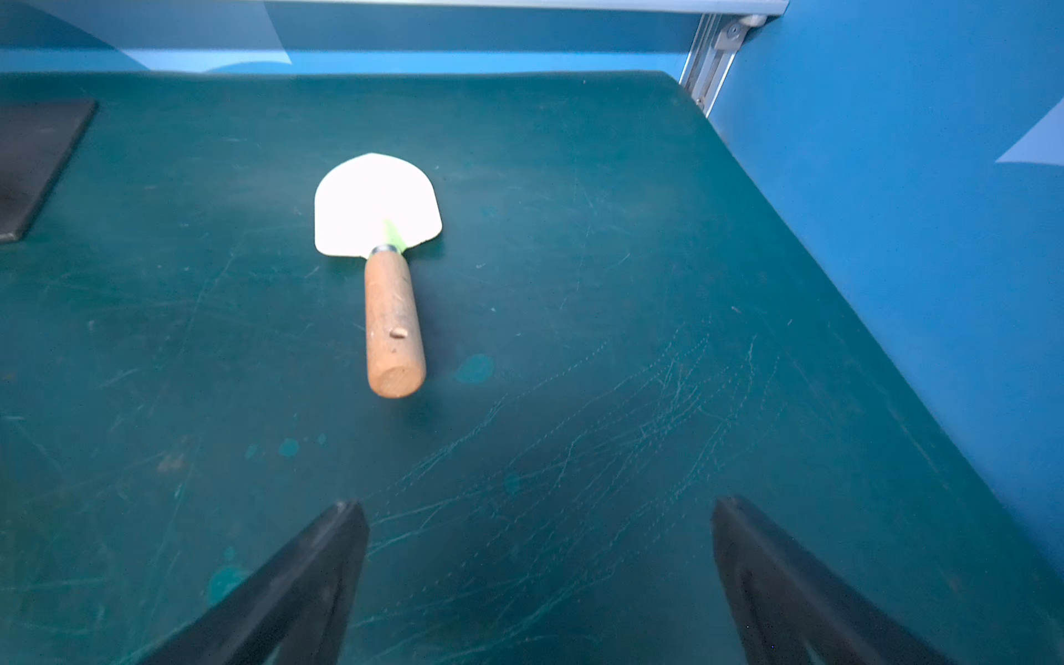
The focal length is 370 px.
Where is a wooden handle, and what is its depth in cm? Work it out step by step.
Location: (393, 333)
Endpoints: (366, 325), (418, 323)
Size in the image = √((418 − 366)² + (325 − 323)²) = 52 px
Real size ≈ 2.5 cm
Distance from the camera = focal length × real size / size in the image = 370 × 2.5 / 52 = 17.8 cm
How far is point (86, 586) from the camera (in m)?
0.137
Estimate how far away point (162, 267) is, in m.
0.222
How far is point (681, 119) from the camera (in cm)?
38.7
